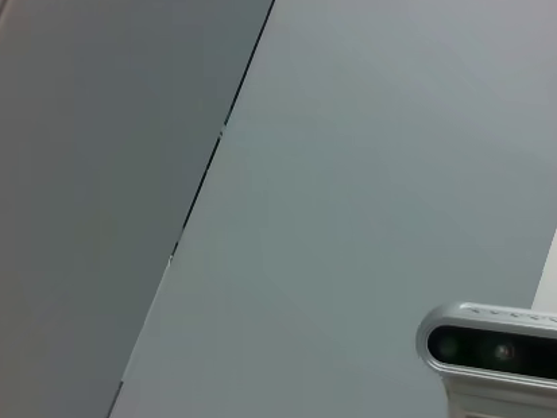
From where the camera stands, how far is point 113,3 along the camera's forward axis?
0.693 metres

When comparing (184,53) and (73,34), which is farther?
(184,53)

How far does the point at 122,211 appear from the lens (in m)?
0.796

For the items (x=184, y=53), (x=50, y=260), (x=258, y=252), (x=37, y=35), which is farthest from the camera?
(x=258, y=252)

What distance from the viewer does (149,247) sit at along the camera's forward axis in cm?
87.3

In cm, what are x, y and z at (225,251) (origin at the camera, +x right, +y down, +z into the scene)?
(-6.0, 4.8, 93.1)

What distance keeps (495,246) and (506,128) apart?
0.447 ft

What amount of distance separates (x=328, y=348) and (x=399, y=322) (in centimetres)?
8.3

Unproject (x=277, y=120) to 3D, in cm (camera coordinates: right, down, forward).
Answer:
(-0.2, -10.3, 96.9)

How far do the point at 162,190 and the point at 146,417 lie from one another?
0.251 metres

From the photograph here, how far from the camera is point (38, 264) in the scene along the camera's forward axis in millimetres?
688

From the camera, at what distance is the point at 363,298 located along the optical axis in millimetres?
911

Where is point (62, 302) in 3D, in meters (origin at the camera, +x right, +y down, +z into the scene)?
(-0.197, 0.086, 0.739)

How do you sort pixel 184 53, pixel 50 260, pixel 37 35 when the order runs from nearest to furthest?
pixel 37 35
pixel 50 260
pixel 184 53

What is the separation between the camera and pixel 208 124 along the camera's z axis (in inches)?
36.50

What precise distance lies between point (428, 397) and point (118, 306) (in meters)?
0.345

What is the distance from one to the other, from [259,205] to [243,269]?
0.076 m

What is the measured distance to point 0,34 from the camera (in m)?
0.574

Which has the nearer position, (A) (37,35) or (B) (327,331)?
(A) (37,35)

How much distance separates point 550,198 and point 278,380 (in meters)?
0.363

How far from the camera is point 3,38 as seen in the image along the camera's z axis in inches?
22.69

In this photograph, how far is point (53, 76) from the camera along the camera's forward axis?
64.1 centimetres
